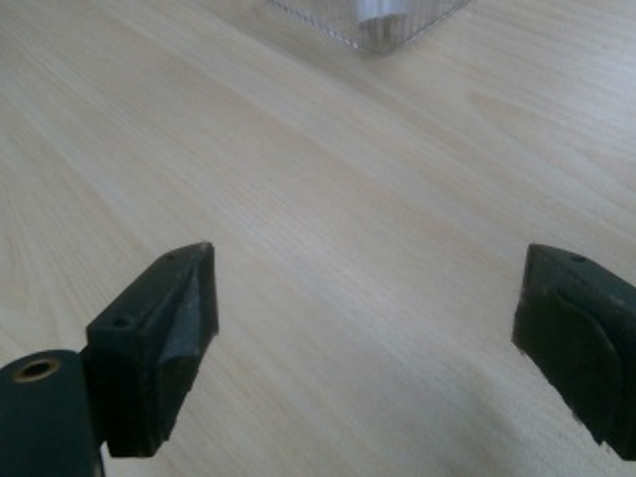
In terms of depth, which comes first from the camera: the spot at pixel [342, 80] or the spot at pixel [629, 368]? the spot at pixel [629, 368]
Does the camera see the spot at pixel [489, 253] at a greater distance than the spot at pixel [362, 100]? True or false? false
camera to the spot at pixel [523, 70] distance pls about 0.198 m
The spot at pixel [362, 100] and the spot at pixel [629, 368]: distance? about 0.162 m
